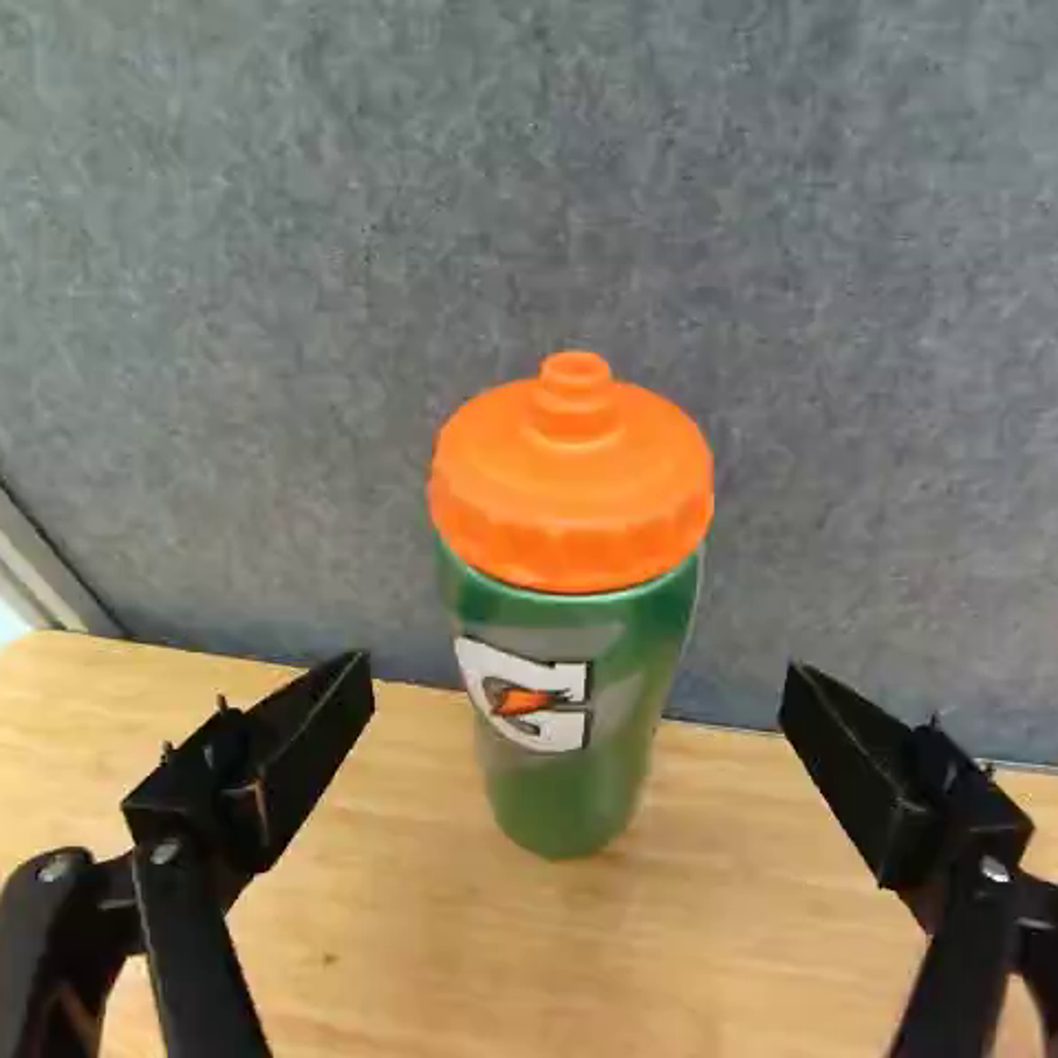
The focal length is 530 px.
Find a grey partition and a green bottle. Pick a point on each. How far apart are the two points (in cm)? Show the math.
Grey partition: pixel (907, 331), depth: about 16.7 cm
Green bottle: pixel (600, 761), depth: about 17.1 cm
Gap across the image: about 17.0 cm
Depth gap = 17.1 - 16.7 = 0.4 cm
Total distance = sqrt(gap across the image^2 + depth gap^2) = sqrt(17.0^2 + 0.4^2) = 17.0 cm
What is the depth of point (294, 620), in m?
0.316
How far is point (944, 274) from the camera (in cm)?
15.5
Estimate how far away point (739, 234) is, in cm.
15.5
